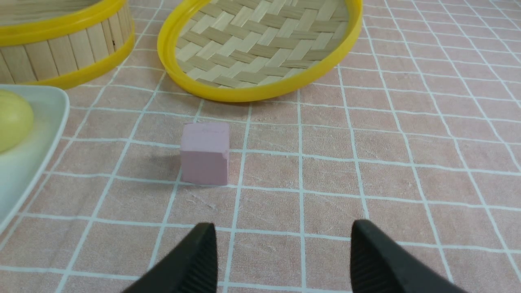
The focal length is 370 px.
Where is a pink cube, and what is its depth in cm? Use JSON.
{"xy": [205, 138], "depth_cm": 27.2}
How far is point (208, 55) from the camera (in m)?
0.415
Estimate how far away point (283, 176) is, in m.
0.298
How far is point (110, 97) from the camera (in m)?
0.361
